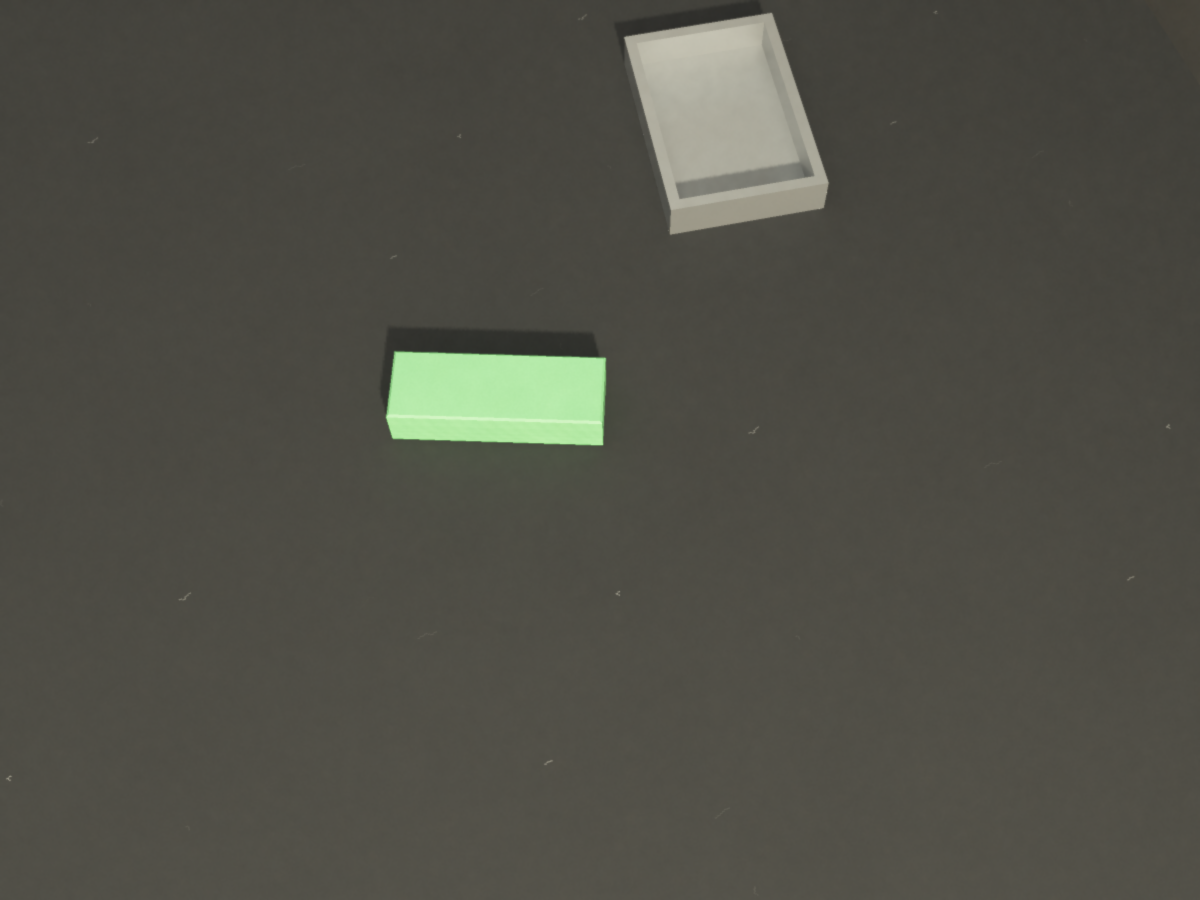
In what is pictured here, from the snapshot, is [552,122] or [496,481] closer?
[496,481]

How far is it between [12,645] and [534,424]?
204 millimetres

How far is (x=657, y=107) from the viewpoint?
63.4 centimetres

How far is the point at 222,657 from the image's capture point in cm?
52.7

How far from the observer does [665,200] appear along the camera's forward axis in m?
0.602

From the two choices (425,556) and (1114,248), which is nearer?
(425,556)

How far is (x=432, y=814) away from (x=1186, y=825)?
0.830ft

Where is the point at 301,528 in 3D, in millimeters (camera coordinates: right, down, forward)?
(-111, 29, 550)

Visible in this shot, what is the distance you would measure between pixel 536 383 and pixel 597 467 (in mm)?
39

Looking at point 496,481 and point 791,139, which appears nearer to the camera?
point 496,481

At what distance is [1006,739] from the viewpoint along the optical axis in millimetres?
509

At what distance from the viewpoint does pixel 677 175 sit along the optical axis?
61.7 centimetres

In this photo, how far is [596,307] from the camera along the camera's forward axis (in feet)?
1.941

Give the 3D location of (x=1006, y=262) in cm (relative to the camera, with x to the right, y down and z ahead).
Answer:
(16.5, -7.6, 59.8)

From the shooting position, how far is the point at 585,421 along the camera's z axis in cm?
54.7

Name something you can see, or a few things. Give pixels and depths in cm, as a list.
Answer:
- block (497, 398): 55.2 cm

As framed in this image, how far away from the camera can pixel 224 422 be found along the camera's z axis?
571 millimetres

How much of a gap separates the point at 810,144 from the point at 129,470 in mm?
300
